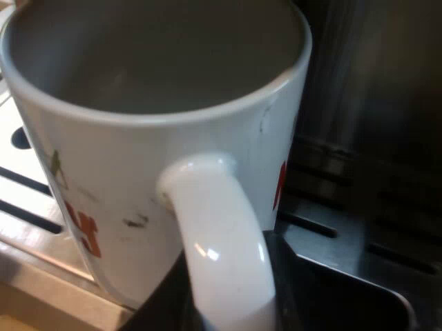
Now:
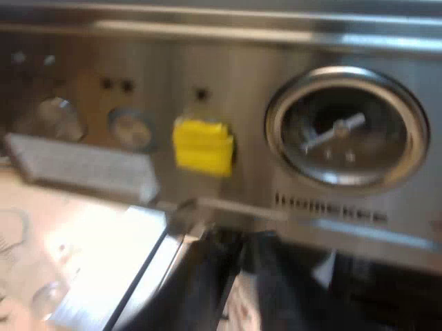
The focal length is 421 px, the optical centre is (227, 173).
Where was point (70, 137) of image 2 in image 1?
out of view
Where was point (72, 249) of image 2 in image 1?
out of view
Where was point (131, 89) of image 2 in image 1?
out of view
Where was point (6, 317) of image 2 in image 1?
out of view
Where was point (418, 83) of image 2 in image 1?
out of view
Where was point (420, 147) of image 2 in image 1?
out of view
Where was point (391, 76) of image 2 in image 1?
out of view
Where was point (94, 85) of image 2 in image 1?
out of view
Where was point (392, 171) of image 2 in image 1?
out of view
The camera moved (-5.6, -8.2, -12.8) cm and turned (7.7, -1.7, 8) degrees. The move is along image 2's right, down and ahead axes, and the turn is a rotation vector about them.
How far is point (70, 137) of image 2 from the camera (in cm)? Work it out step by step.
In image 1: out of view, so can't triangulate
Depth by eye: about 16.6 cm
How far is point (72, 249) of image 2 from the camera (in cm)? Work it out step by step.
In image 1: out of view, so can't triangulate
Depth by eye: about 45.5 cm
